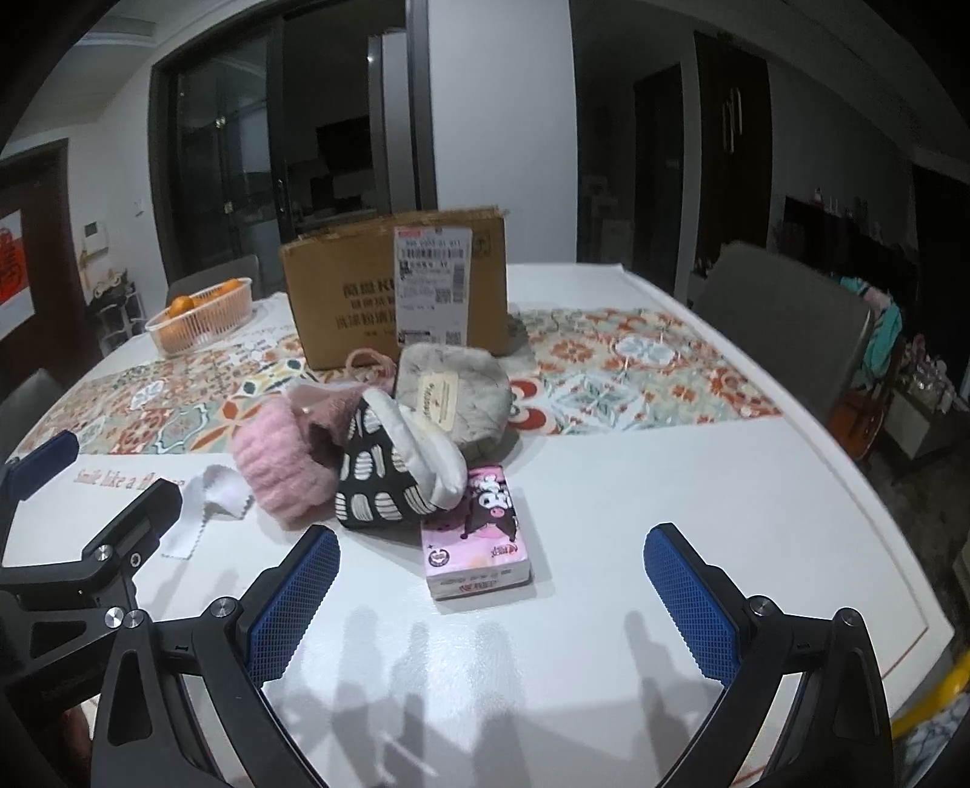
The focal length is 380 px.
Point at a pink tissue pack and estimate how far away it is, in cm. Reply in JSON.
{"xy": [479, 546], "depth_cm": 17.7}
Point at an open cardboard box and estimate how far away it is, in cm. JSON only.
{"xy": [401, 291], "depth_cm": 34.9}
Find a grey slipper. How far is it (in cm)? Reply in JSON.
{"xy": [461, 394], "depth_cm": 26.4}
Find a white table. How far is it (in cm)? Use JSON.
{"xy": [698, 485], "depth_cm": 23.6}
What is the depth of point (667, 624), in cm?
15.8
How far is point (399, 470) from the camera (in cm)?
17.1
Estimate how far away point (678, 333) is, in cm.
45.5
